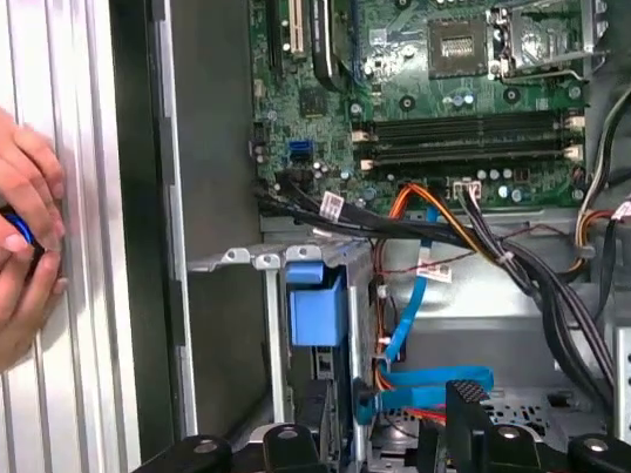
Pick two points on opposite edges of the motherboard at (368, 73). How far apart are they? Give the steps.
Actual size ≈ 24.3 cm
Edge pixels: (252, 73), (583, 73)
Size in the image = 583 - 252 = 331 px
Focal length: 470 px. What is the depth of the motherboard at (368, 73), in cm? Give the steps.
Depth = focal length × actual size / size in the image = 470 × 24.3 / 331 = 34.5 cm
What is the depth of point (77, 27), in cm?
40.9
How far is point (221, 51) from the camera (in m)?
0.300
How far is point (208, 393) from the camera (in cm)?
26.9
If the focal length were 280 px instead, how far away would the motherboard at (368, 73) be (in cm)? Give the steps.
Depth = focal length × actual size / size in the image = 280 × 24.3 / 331 = 20.6 cm
